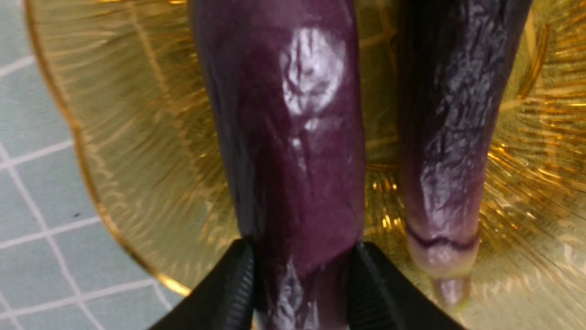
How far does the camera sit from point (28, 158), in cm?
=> 20.5 centimeters.
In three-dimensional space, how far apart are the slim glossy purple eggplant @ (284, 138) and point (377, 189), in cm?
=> 9.7 centimeters.
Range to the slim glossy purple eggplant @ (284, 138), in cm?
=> 8.9 centimeters.
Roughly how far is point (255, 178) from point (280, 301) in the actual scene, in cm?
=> 3.1 centimeters.
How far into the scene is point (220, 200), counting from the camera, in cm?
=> 18.7 centimeters.
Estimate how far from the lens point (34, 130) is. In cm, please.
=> 19.9 centimeters.
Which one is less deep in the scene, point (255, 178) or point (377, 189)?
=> Point (255, 178).
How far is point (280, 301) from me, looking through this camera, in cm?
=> 9.9 centimeters.
